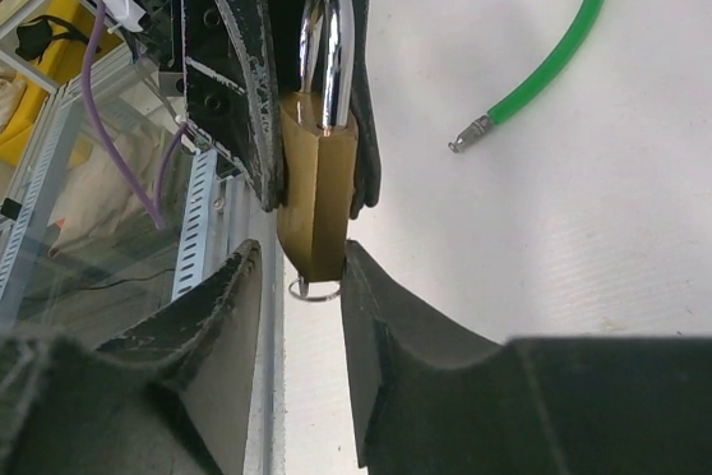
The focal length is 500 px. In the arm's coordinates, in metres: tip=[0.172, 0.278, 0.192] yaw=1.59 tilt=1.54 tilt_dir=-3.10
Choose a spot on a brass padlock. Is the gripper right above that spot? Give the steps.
Brass padlock: at (315, 181)
Where the gripper would land: (300, 250)
Offset right in the image ≈ 0.026 m
Offset up in the image ≈ -0.006 m, ignoring height (the point only appears above the landing spot because of the viewpoint)
Image right, in the arm's axes = (cos(yaw), sin(yaw)) = (cos(1.59), sin(1.59)) = (-0.019, 1.000)
Image up, in the arm's axes = (-sin(yaw), cos(yaw)) = (-1.000, -0.019)
Move = offset right × image right + offset up × image up = 0.026 × (-0.019, 1.000) + (-0.006) × (-1.000, -0.019) = (0.006, 0.026) m
New position = tip + move = (0.172, 0.278) + (0.006, 0.026) = (0.178, 0.304) m
Length of the move = √(0.006² + 0.026²) = 0.027 m
Lined up (within 0.02 m)? 0.027 ≥ 0.02, so no
